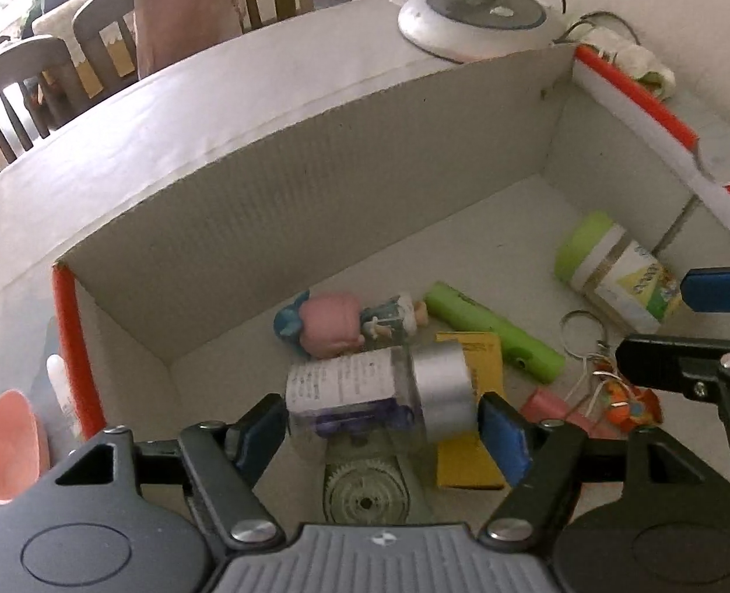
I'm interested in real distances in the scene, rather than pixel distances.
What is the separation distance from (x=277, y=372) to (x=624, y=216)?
211mm

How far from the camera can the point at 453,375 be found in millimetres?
132

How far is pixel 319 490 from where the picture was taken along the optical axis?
18.3cm

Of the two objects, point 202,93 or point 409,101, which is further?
point 202,93

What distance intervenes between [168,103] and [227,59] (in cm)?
7.8

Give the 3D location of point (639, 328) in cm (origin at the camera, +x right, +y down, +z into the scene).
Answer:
(13.7, 1.6, 18.6)

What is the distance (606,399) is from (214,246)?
20.2 cm

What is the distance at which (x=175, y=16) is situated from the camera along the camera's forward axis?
64.2 cm

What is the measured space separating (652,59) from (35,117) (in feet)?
7.571

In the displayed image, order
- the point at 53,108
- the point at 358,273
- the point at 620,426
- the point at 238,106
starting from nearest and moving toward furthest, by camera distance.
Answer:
the point at 620,426 < the point at 358,273 < the point at 238,106 < the point at 53,108

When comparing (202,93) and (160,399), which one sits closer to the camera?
(160,399)

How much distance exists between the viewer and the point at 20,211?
11.77 inches

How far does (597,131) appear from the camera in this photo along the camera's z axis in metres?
0.204

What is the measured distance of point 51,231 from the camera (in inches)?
11.15

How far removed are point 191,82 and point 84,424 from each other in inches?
14.22

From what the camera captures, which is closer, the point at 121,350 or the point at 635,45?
the point at 121,350

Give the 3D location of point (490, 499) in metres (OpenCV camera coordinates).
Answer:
(0.057, 0.094, 0.180)

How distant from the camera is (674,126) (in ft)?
0.510

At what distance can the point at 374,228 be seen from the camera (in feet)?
0.755

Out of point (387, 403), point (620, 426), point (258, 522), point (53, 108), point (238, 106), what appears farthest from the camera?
point (53, 108)

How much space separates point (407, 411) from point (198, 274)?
111 mm

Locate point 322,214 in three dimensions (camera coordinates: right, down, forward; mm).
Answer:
(-20, -38, 201)

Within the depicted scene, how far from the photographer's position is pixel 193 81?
1.179 ft
